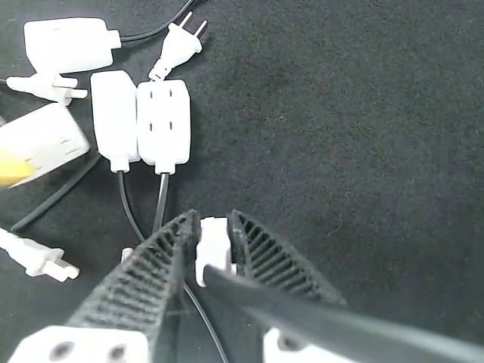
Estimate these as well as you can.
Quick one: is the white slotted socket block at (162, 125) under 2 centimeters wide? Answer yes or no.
no
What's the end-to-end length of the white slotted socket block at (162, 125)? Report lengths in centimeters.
5.6 centimeters
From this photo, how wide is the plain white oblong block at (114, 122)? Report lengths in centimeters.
2.3 centimeters
